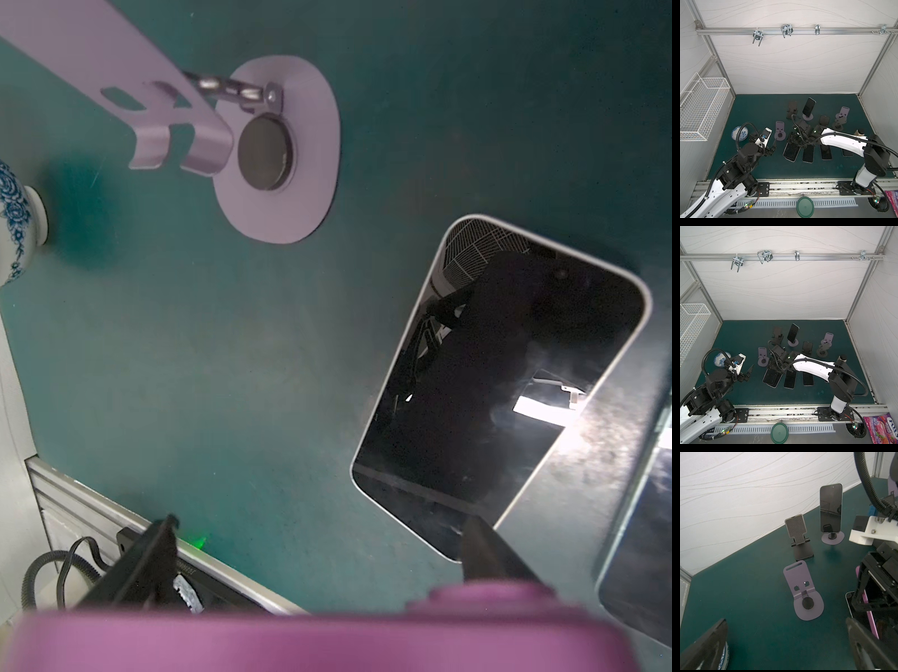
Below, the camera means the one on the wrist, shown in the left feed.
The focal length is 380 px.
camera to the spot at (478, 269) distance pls About 6.1 in
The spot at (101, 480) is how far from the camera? About 15.8 in
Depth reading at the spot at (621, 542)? About 6.3 in
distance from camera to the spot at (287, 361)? About 8.8 in
